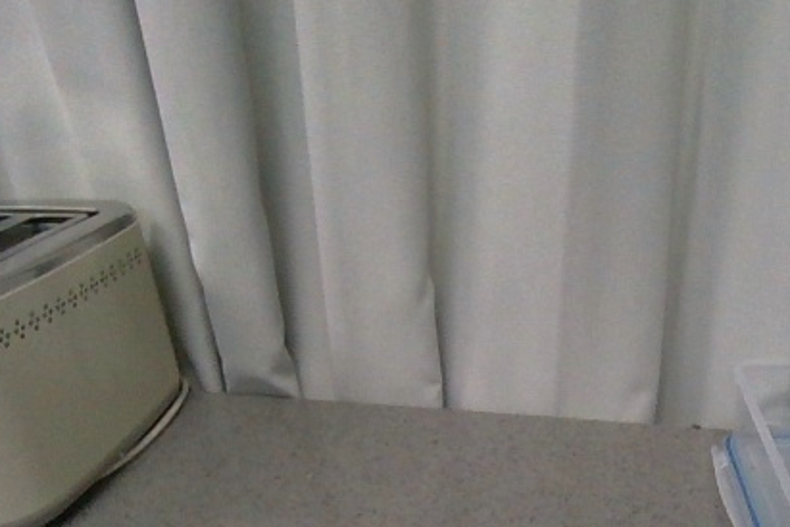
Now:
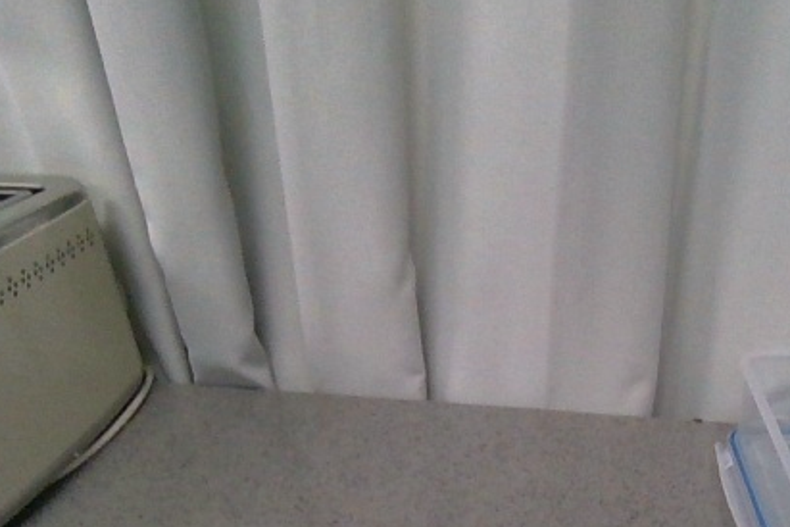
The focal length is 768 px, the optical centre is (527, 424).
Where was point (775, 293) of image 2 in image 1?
[767, 306]
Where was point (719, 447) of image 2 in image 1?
[715, 450]
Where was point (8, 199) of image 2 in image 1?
[67, 221]
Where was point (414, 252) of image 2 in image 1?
[433, 270]
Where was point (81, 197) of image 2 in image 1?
[131, 219]
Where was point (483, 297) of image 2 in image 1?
[496, 310]
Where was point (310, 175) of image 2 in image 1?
[339, 199]
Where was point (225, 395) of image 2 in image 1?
[256, 402]
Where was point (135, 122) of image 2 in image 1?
[182, 151]
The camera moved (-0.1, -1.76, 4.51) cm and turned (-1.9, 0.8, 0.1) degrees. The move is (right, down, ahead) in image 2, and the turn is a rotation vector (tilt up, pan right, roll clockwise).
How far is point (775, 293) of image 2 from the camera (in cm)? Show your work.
Match in image 1: (767, 306)
Lens distortion: small
Without the rotation = (767, 306) rotated by (1.9, -0.8, -0.1) degrees = (756, 280)
Parallax in x = 756 - 775 = -19 px
Pixels from centre = 756 - 527 = 229 px
Depth = (focal length * move right - pixels from centre * move ahead) / parallax = (768 * (-0.1) - 229 * 4.51) / (-19) = (-76.8 - 1032.79) / (-19) = -1109.59 / (-19) = 58.4 cm
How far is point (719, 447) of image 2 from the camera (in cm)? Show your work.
Match in image 1: (715, 450)
Lens distortion: small
Without the rotation = (715, 450) rotated by (1.9, -0.8, -0.1) degrees = (704, 424)
Parallax in y = 424 - 447 = -23 px
Pixels from centre = 424 - 424 = 0 px
Depth = (focal length * move down - pixels from centre * move ahead) / parallax = (768 * (-1.76) - 0 * 4.51) / (-23) = (-1351.68 - 0) / (-23) = -1351.68 / (-23) = 58.8 cm
